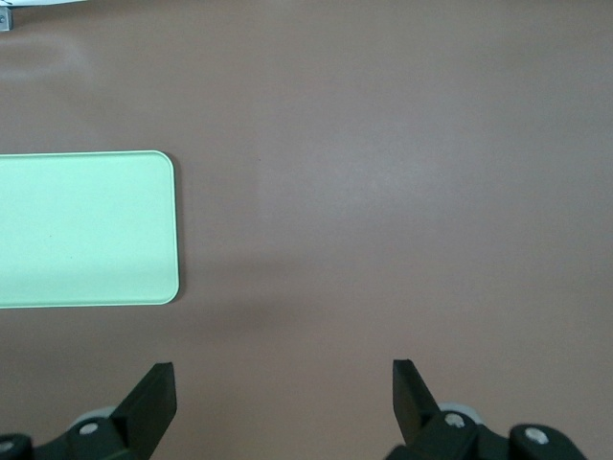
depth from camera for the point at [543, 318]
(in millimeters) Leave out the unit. 646
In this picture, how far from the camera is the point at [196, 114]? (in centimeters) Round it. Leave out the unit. 63
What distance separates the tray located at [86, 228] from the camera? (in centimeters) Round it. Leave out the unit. 64
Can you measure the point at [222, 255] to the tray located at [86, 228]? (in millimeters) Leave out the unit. 242
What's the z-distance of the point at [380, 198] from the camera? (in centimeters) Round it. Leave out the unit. 64
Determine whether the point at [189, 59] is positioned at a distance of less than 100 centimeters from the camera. yep
